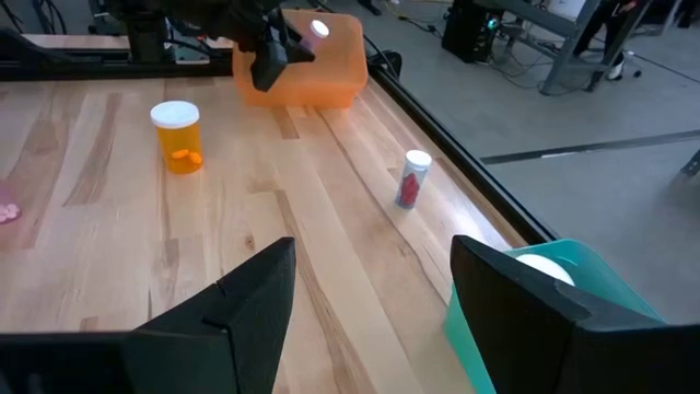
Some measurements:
Does reaching the orange bin @ <322, 82> mean moving the hand left or right? Answer in a sentence.
With respect to the fingers, the orange bin @ <322, 82> is located on the left.

Please say distance from gripper finger tip until the white cap @ <173, 114>. Tell me briefly.
Distance from the fingertips to the white cap @ <173, 114>: 32.3 cm.

need to line up on the teal bin @ <596, 279>, how much each way
Answer in a sentence.
Depth aside, aligning with the teal bin @ <596, 279> needs a move of 18.3 cm to the right and 10.4 cm down.

